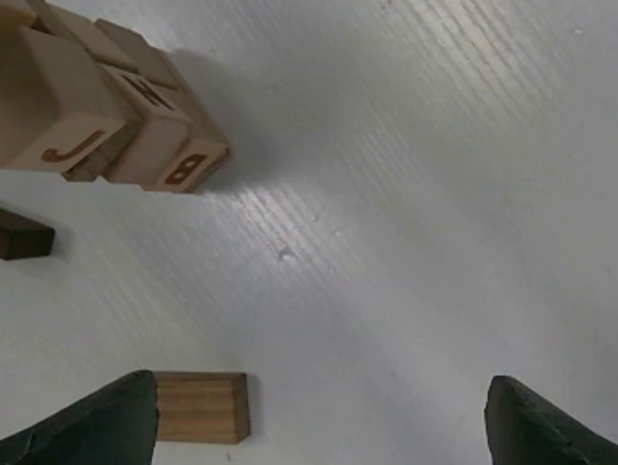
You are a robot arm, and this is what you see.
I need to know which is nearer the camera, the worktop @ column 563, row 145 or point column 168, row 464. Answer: worktop @ column 563, row 145
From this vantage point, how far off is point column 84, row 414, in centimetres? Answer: 11.4
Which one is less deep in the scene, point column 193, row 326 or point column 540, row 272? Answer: point column 540, row 272
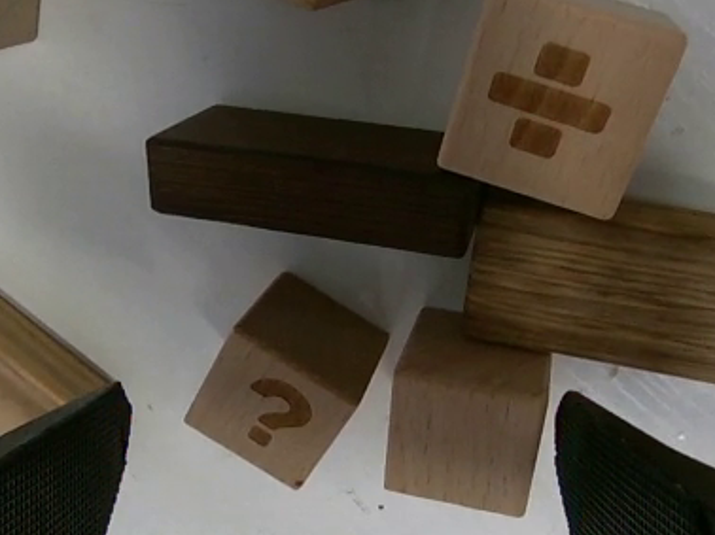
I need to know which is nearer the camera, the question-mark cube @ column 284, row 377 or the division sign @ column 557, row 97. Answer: division sign
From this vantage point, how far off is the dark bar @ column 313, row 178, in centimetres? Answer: 13.0
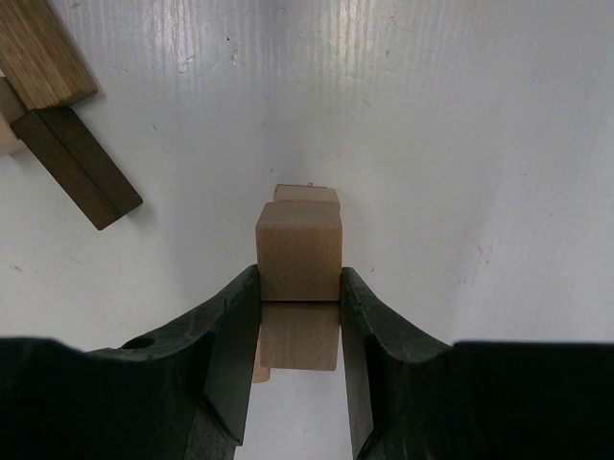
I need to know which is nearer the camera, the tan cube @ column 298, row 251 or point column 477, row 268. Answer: tan cube @ column 298, row 251
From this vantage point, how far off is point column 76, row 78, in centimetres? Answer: 17.8
